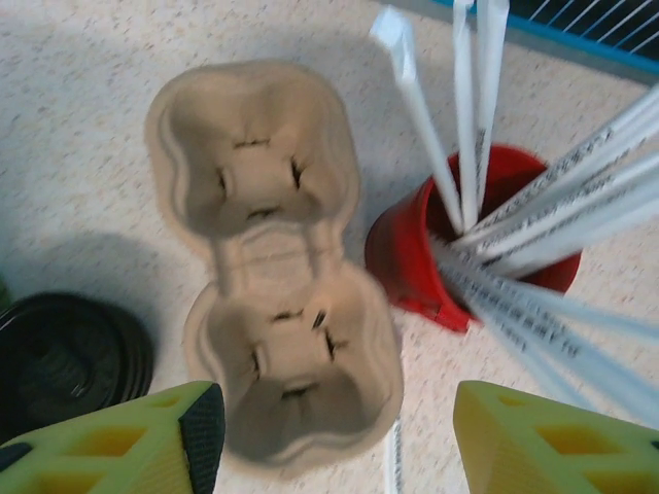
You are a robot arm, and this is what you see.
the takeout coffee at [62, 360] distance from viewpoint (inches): 9.3
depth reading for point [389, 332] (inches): 8.2
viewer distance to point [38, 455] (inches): 2.4
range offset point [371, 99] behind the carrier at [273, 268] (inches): 5.1
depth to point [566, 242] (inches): 8.3
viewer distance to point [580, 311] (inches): 7.3
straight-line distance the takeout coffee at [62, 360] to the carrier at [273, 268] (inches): 5.7
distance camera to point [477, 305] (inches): 8.1
